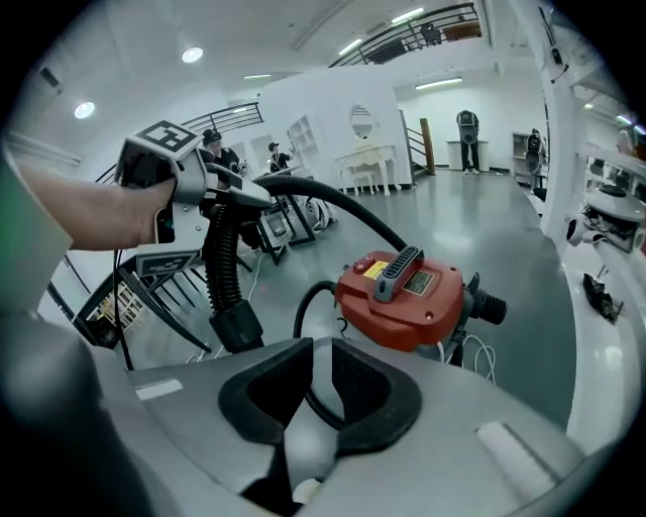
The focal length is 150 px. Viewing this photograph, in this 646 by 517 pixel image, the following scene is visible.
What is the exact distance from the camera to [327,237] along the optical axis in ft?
5.056

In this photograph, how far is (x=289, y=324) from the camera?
2.595ft

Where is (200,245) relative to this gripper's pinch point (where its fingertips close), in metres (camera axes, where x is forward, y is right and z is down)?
(0.007, -0.101, -0.068)

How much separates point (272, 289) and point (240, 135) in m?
5.023

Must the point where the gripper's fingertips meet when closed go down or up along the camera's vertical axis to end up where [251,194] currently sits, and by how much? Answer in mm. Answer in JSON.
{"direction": "up", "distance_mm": 137}

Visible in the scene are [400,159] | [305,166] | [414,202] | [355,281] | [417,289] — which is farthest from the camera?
[305,166]

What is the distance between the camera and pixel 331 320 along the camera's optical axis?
733 mm

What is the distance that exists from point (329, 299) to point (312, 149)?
3.434m

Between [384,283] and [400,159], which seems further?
[400,159]

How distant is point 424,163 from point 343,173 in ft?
6.963

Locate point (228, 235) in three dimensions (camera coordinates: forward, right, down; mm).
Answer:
(164, -112, -32)

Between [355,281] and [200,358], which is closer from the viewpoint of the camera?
[355,281]

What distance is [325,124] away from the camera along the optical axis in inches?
94.45

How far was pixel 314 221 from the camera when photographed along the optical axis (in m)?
1.731

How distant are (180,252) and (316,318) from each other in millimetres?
746

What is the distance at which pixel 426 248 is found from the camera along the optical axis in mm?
930

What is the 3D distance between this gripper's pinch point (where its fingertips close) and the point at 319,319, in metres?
0.701

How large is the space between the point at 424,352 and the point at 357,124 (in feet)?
10.356

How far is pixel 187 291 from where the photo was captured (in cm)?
161.9

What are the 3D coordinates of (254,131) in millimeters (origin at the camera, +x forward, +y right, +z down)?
(3572, -2060, -3986)

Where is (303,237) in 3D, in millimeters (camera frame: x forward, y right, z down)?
(1705, -220, -284)

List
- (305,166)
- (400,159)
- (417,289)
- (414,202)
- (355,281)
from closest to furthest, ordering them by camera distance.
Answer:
(417,289), (355,281), (414,202), (400,159), (305,166)

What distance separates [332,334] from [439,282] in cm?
56.1

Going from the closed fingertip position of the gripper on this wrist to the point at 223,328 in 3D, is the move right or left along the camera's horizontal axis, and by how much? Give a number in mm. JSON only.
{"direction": "left", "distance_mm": 94}

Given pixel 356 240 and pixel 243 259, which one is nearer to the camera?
pixel 356 240

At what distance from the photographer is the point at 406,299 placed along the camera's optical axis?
22.9 centimetres

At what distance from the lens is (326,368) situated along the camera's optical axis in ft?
1.817
